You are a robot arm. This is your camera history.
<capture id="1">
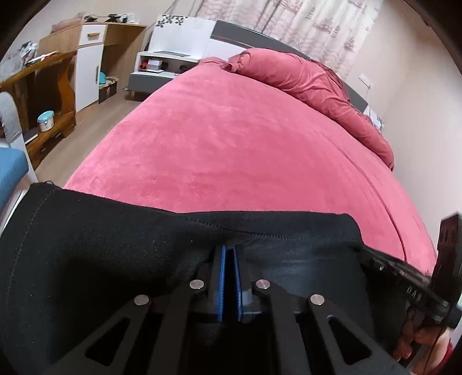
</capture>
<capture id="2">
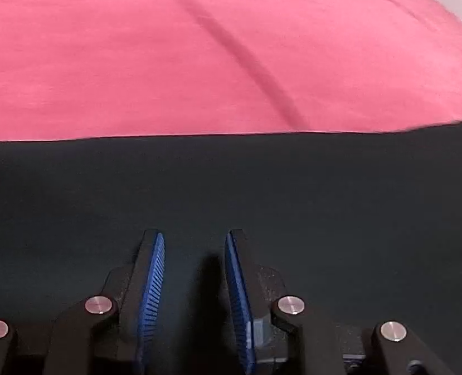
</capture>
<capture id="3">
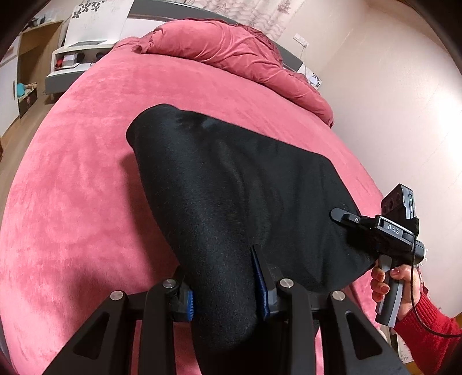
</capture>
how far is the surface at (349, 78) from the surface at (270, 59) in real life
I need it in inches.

Around 58.9in.

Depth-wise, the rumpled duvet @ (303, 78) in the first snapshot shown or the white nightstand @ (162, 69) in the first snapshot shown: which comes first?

The rumpled duvet is closer to the camera.

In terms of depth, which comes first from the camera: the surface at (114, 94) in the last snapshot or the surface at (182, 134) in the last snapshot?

The surface at (182, 134) in the last snapshot is closer to the camera.

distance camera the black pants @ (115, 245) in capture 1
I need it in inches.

I'd say 3.7in.

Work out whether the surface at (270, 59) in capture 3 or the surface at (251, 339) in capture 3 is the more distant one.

That would be the surface at (270, 59) in capture 3.

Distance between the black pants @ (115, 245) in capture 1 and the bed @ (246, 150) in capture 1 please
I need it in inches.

I get 7.6in.

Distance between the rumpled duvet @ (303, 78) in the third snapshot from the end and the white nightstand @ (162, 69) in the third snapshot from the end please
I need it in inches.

Looks like 48.8in.

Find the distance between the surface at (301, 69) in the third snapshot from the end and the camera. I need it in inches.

Approximately 31.9in.

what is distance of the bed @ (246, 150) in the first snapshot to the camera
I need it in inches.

It's 9.1in away.

